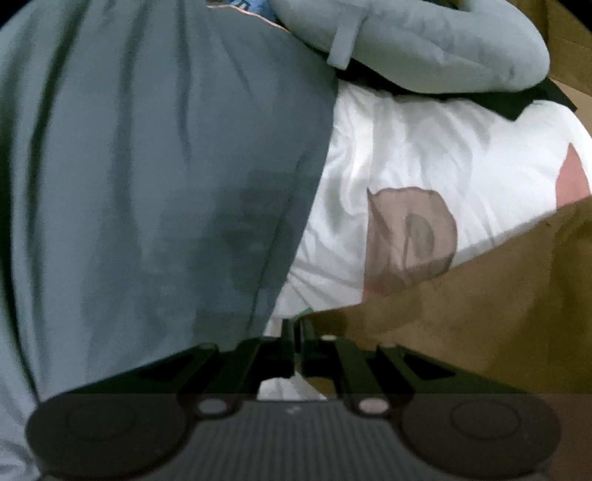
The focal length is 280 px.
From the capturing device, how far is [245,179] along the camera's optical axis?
17.9cm

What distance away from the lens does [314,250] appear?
0.235 metres

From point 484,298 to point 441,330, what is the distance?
4.1 cm

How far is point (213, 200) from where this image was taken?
6.76 inches

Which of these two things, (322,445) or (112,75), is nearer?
(322,445)

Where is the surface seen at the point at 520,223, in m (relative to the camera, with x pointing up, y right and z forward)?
(0.027, 0.173, 0.151)

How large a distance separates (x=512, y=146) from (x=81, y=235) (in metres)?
0.315

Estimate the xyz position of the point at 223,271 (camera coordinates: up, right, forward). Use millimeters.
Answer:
(-9, -50, 196)

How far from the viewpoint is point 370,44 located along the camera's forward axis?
5.98 inches

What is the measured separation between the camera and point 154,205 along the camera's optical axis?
0.152 m

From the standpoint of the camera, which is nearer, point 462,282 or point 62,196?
point 62,196

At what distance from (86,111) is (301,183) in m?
0.166

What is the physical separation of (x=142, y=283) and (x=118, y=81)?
5.25 inches

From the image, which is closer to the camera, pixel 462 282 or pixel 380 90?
pixel 462 282

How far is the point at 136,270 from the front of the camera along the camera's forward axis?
156 millimetres

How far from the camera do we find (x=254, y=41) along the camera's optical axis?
0.160 m

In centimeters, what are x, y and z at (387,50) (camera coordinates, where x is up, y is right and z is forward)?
(15.7, 7.2, 15.2)

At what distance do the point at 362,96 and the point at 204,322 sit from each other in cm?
23.8

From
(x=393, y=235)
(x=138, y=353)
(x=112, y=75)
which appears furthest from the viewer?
(x=393, y=235)

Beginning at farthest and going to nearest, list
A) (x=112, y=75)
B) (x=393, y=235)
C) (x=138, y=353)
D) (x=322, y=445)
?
(x=393, y=235) > (x=138, y=353) > (x=112, y=75) > (x=322, y=445)

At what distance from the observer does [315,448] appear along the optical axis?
4.3 centimetres

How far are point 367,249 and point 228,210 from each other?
11.4 cm

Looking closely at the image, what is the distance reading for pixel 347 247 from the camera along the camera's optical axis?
22.4cm
